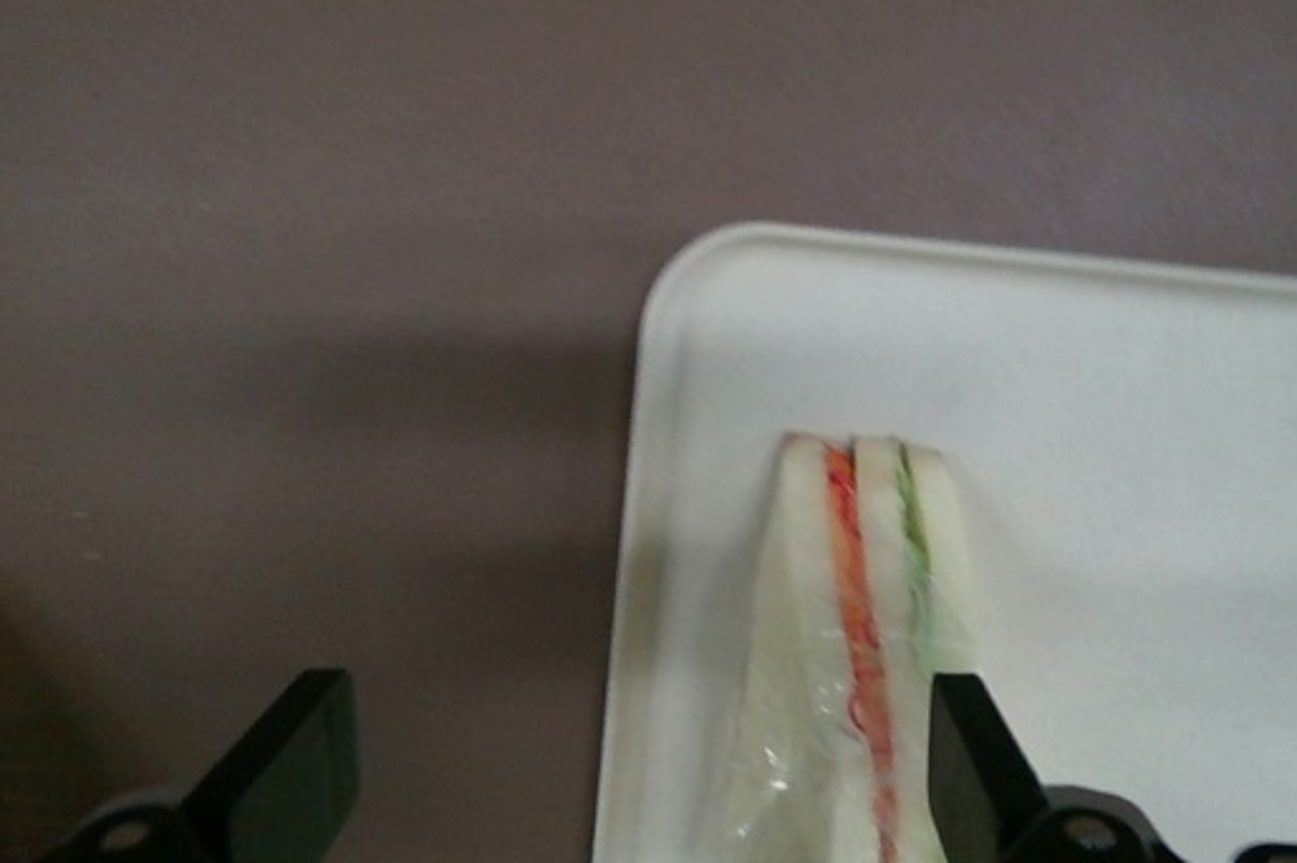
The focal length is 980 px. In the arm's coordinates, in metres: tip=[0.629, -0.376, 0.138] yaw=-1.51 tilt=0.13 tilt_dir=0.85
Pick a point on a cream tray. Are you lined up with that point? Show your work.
Cream tray: at (1222, 460)
Going straight down, the gripper lands at: (722, 513)
Offset right in the image ≈ 0.144 m
Offset up in the image ≈ 0.017 m
Image right, in the arm's axes = (cos(yaw), sin(yaw)) = (cos(-1.51), sin(-1.51)) = (0.061, -0.998)
Image up, in the arm's axes = (-sin(yaw), cos(yaw)) = (0.998, 0.061)
Move = offset right × image right + offset up × image up = 0.144 × (0.061, -0.998) + 0.017 × (0.998, 0.061) = (0.026, -0.143) m
Goal = tip + move = (0.629, -0.376) + (0.026, -0.143) = (0.655, -0.519) m
Distance to move = √(0.026² + (-0.143)²) = 0.145 m
Lined up (within 0.02 m)? 0.145 ≥ 0.02, so no
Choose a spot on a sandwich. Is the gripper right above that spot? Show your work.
Sandwich: at (833, 712)
Going straight down, the gripper lands at: (722, 513)
Offset right in the image ≈ 0.033 m
Offset up in the image ≈ -0.042 m
Image right, in the arm's axes = (cos(yaw), sin(yaw)) = (cos(-1.51), sin(-1.51)) = (0.061, -0.998)
Image up, in the arm's axes = (-sin(yaw), cos(yaw)) = (0.998, 0.061)
Move = offset right × image right + offset up × image up = 0.033 × (0.061, -0.998) + (-0.042) × (0.998, 0.061) = (-0.040, -0.035) m
Goal = tip + move = (0.629, -0.376) + (-0.040, -0.035) = (0.589, -0.411) m
Distance to move = √((-0.040)² + (-0.035)²) = 0.053 m
Lined up (within 0.02 m)? 0.053 ≥ 0.02, so no
